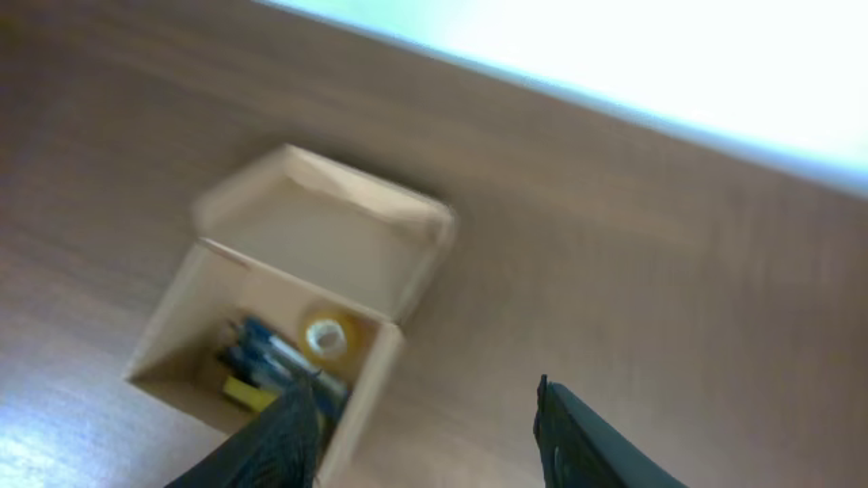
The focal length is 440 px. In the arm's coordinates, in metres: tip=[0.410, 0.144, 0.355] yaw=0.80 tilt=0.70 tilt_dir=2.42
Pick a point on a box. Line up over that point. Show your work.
Box: at (323, 237)
Spot straight below the gripper: (446, 374)
Error right in the image: about -0.117 m
Error up in the image: about 0.128 m
Image right, in the arm's axes = (cos(yaw), sin(yaw)) = (cos(0.80), sin(0.80)) = (0.697, 0.717)
Image up, in the arm's axes = (-sin(yaw), cos(yaw)) = (-0.717, 0.697)
Move = error right * image right + error up * image up = -0.117 * (0.697, 0.717) + 0.128 * (-0.717, 0.697) = (-0.173, 0.005) m
New position = tip + move = (0.410, 0.144) + (-0.173, 0.005) = (0.237, 0.149) m
Distance to move = sqrt((-0.173)^2 + 0.005^2) = 0.173 m
Lined up to begin with (within 0.02 m)? 0.173 >= 0.02, so no
